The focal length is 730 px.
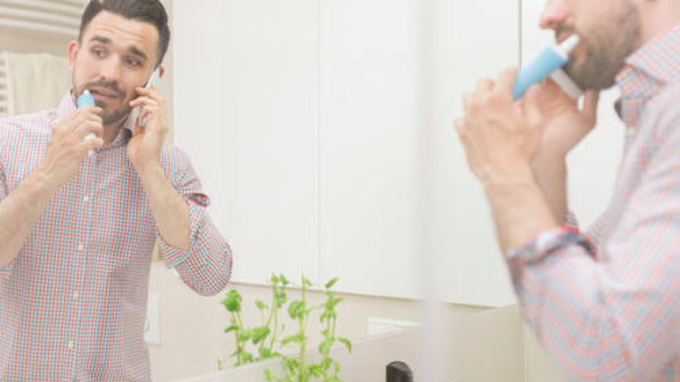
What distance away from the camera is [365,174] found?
4.08ft

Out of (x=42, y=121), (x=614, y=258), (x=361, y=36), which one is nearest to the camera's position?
(x=614, y=258)

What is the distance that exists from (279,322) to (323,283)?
4.0 inches

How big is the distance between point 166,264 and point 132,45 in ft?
0.91

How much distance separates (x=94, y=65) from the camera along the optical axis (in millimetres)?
848

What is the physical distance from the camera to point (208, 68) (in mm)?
982

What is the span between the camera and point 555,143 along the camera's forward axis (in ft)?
2.54

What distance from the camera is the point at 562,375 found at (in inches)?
30.2

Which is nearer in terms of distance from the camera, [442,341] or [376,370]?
[442,341]

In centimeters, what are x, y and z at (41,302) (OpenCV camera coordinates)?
(-34, 13, 83)

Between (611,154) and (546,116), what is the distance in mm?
78

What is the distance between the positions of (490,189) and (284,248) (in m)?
0.42

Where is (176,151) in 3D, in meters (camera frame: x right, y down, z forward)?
(-0.21, -0.05, 0.94)

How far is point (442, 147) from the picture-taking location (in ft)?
2.93

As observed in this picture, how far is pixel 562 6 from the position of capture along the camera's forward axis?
0.78 m

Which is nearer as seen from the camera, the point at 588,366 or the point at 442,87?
the point at 588,366

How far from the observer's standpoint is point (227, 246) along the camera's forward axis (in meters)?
1.02

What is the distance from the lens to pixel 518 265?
0.72 m

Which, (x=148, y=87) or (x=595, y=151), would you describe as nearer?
(x=595, y=151)

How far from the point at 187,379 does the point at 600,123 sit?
615 millimetres

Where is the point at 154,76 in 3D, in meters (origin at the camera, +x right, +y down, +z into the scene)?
(-0.23, -0.14, 0.90)

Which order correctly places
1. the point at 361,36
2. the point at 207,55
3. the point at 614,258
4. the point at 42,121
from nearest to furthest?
1. the point at 614,258
2. the point at 42,121
3. the point at 207,55
4. the point at 361,36

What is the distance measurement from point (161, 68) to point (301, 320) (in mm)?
444
